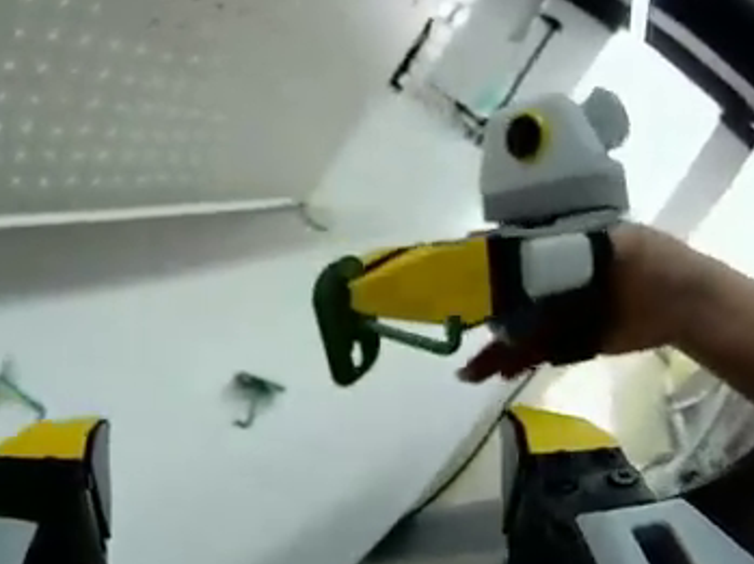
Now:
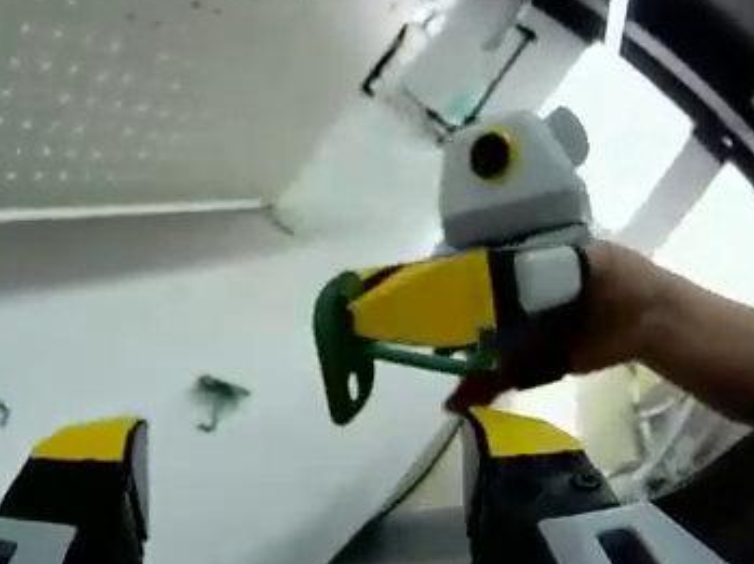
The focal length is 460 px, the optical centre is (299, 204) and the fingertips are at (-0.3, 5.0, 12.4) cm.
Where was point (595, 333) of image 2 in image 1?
[623, 318]
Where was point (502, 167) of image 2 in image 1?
[535, 148]
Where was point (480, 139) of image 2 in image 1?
[515, 121]
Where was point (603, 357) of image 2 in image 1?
[634, 342]
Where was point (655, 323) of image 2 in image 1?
[691, 307]
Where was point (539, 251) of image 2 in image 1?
[548, 238]
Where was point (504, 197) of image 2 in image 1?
[536, 178]
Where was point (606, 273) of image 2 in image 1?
[632, 257]
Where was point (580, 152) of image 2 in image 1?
[618, 133]
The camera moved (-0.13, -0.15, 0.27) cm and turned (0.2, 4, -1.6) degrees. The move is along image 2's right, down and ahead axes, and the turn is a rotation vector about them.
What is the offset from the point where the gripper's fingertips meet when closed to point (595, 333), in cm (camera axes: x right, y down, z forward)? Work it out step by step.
Same point in image 1: (623, 318)
Lens distortion: too large to triangulate
Depth ~ 20.2 cm
Right of the camera ~ 15.8 cm
Down from the camera ~ 6.9 cm
From the fingertips = (right, down, depth) - fingertips = (15.8, 6.9, 20.2) - (-0.3, 5.0, 12.4) = (16.1, 1.9, 7.8) cm
Between the fingers? no
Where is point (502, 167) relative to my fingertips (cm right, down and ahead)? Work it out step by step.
Same point in image 1: (535, 148)
Lens distortion: too large to triangulate
Depth ~ 20.6 cm
Right of the camera ~ 9.8 cm
Down from the camera ~ -1.8 cm
From the fingertips = (right, down, depth) - fingertips = (9.8, -1.8, 20.6) - (-0.3, 5.0, 12.4) = (10.1, -6.8, 8.2) cm
Between the fingers? no
